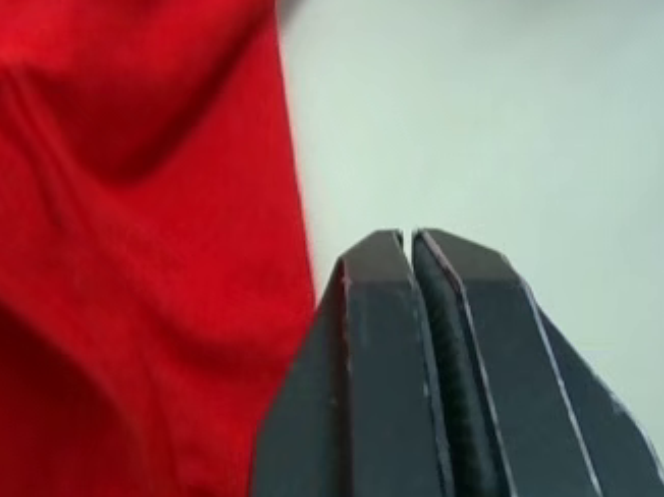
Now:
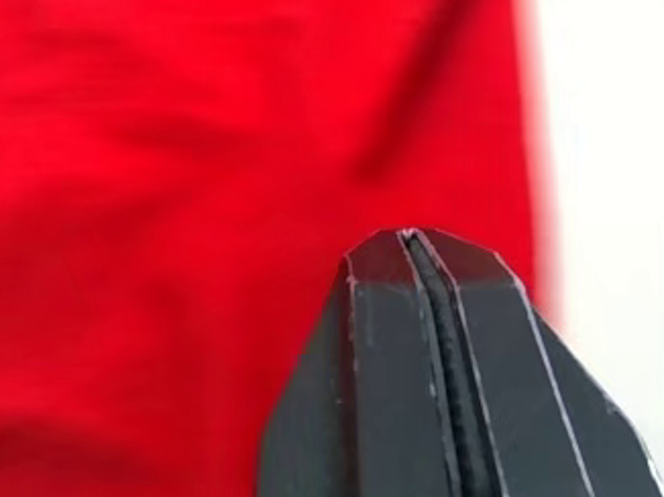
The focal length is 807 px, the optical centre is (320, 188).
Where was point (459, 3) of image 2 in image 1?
[225, 28]
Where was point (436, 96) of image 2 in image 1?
[199, 125]
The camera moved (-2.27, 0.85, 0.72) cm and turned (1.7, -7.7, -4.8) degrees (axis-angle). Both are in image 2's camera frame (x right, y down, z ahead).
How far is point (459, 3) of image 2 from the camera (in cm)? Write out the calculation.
In image 1: (225, 28)
Lens distortion: small
Corrected for the turn = (225, 28) rotated by (-1.7, 7.7, 4.8) degrees = (347, 51)
Shift in x = 347 - 459 = -112 px
Pixels from centre = 347 - 320 = 27 px
Depth = (focal length × move right - pixels from centre × move ahead) / shift = (807 × (-2.27) - 27 × 0.72) / (-112) = (-1831.89 - 19.44) / (-112) = -1851.33 / (-112) = 16.5 cm
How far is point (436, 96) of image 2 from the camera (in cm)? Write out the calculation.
In image 1: (199, 125)
Lens distortion: small
Corrected for the turn = (199, 125) rotated by (-1.7, 7.7, 4.8) degrees = (313, 144)
Shift in x = 313 - 436 = -123 px
Pixels from centre = 313 - 320 = -7 px
Depth = (focal length × move right - pixels from centre × move ahead) / shift = (807 × (-2.27) - (-7) × 0.72) / (-123) = (-1831.89 - (-5.04)) / (-123) = -1826.85 / (-123) = 14.9 cm
